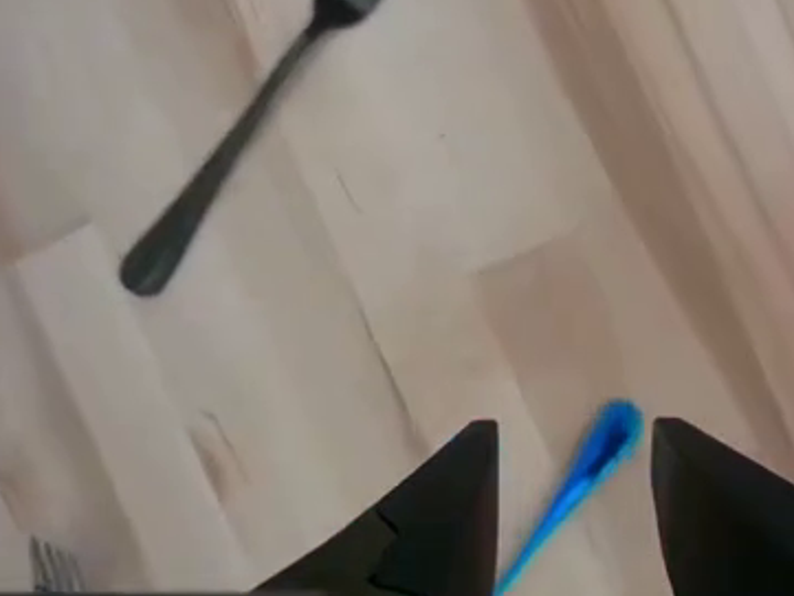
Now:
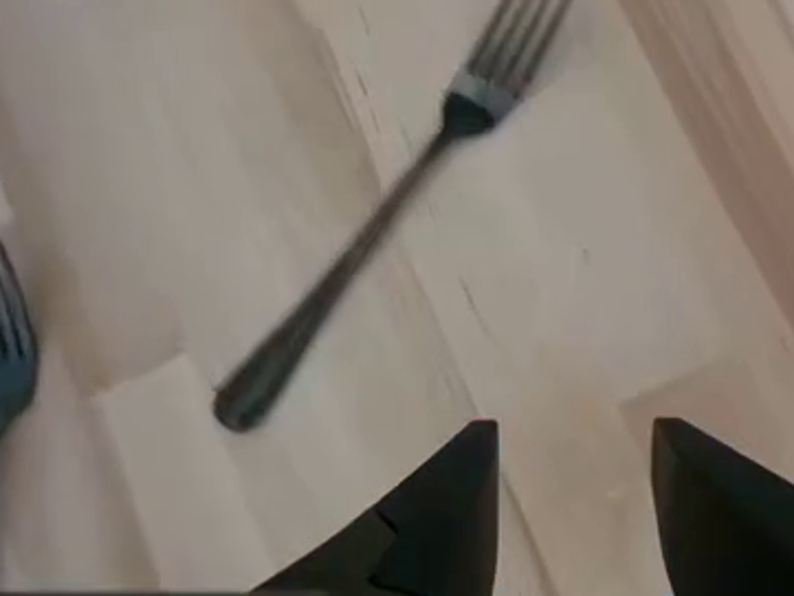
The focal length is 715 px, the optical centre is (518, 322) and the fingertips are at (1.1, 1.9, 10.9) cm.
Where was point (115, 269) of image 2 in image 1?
[21, 148]
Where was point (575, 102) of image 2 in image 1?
out of view
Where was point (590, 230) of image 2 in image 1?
[448, 117]
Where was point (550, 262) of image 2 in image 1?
[412, 147]
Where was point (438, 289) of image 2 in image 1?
[314, 168]
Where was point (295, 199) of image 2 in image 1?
[183, 82]
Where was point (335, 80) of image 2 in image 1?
out of view
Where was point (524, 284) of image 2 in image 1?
[389, 166]
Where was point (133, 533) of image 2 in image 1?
[60, 389]
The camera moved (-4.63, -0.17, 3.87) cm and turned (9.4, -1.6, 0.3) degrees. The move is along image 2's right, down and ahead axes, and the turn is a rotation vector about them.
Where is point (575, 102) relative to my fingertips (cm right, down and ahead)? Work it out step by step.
Match in image 1: out of view, so can't triangulate
Depth by eye ≈ 26.3 cm
Right of the camera = (x − centre x) × depth ÷ focal length = (575 − 518) × 26.3 ÷ 715 = 2.1 cm
Down from the camera = (y − centre y) × depth ÷ focal length = (102 − 322) × 26.3 ÷ 715 = -8.1 cm
Offset = (right, down, depth) − fingertips = (2.1, -8.1, 26.3) − (1.1, 1.9, 10.9) = (1.0, -10.0, 15.4) cm
Would the fingertips close on that exact spot? no
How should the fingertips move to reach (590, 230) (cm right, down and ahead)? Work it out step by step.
Match in image 1: (448, 117)
Lens distortion: small
Without the rotation = (448, 117) rotated by (-9.4, 1.6, -0.3) degrees = (469, 240)
Parallax in x = 469 − 590 = -121 px
Pixels from centre = 469 − 518 = -49 px
Depth = (focal length × move right − pixels from centre × move ahead) ÷ parallax = (715 × (-4.63) − (-49) × 3.87) ÷ (-121) = (-3310.45 − (-189.63)) ÷ (-121) = -3120.82 ÷ (-121) = 25.8 cm
Right of the camera = (x − centre x) × depth ÷ focal length = (590 − 518) × 25.8 ÷ 715 = 2.6 cm
Down from the camera = (y − centre y) × depth ÷ focal length = (230 − 322) × 25.8 ÷ 715 = -3.3 cm
Offset = (right, down, depth) − fingertips = (2.6, -3.3, 25.8) − (1.1, 1.9, 10.9) = (1.5, -5.2, 14.9) cm
Would the fingertips close on that exact spot? no
